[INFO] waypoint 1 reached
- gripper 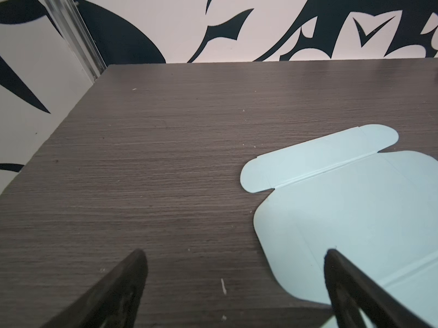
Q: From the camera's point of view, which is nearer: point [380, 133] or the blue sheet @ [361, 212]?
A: The blue sheet @ [361, 212]
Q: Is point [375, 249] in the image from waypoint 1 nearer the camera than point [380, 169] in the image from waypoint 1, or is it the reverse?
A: Point [375, 249] in the image from waypoint 1
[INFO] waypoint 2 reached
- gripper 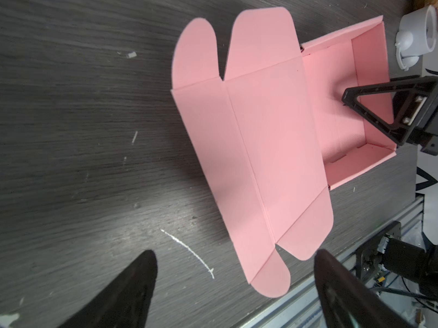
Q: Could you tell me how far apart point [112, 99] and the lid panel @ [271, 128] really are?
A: About 123 millimetres
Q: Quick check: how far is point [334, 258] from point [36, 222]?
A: About 174 millimetres
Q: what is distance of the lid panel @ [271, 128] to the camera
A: About 150 millimetres
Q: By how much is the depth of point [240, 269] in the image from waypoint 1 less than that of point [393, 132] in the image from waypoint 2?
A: 35 millimetres
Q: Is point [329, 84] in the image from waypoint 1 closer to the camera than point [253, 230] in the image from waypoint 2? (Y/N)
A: N
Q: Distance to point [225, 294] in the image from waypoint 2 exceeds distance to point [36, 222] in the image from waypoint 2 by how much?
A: About 76 millimetres
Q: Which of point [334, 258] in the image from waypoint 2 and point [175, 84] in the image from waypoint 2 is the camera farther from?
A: Point [175, 84] in the image from waypoint 2
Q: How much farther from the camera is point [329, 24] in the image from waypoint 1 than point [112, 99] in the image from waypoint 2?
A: 214 millimetres
